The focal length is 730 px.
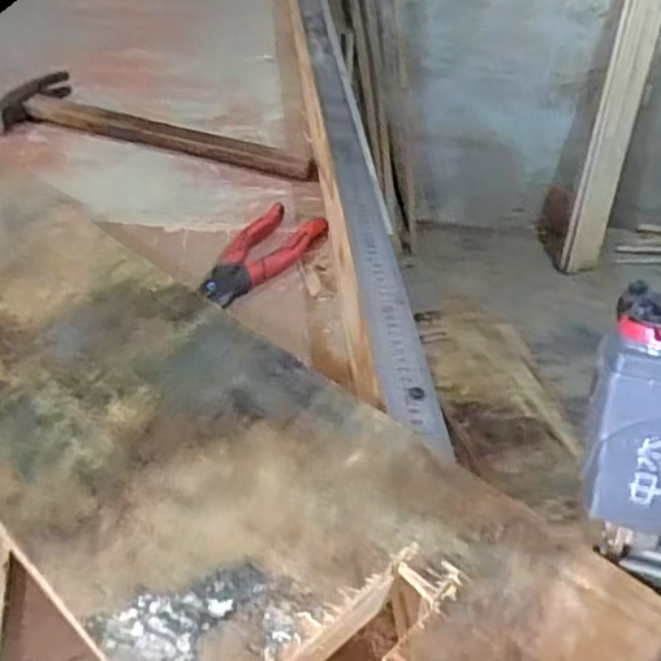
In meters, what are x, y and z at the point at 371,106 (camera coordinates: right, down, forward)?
(0.118, -0.647, 2.119)

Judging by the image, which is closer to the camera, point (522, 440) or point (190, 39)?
point (190, 39)

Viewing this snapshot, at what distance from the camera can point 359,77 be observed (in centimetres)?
207.2

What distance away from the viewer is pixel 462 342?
1.78m

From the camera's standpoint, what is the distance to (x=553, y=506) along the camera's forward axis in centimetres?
140.1

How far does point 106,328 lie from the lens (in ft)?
1.66

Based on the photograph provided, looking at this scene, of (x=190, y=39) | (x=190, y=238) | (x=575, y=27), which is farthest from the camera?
(x=575, y=27)

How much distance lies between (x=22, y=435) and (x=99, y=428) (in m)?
0.04

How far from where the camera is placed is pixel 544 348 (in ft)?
6.28

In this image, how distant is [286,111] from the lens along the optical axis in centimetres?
97.2

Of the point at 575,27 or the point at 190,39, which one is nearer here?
the point at 190,39

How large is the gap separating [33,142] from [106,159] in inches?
4.28

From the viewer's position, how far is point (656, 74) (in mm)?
2009

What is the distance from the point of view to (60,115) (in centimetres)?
87.8

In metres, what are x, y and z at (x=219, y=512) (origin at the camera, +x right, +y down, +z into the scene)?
(-0.058, 0.094, 0.375)

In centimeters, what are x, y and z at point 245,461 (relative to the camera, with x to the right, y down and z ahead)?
(-4.7, 7.3, 40.4)

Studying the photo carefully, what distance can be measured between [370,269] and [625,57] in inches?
66.61

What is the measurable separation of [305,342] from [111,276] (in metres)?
0.16

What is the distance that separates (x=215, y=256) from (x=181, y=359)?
22.3 cm

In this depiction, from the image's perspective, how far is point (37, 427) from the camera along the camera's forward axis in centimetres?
42.7

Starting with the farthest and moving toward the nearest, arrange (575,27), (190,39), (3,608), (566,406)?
(575,27) > (566,406) > (190,39) > (3,608)

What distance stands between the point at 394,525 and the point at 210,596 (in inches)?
3.86

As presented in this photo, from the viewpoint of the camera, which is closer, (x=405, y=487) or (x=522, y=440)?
(x=405, y=487)
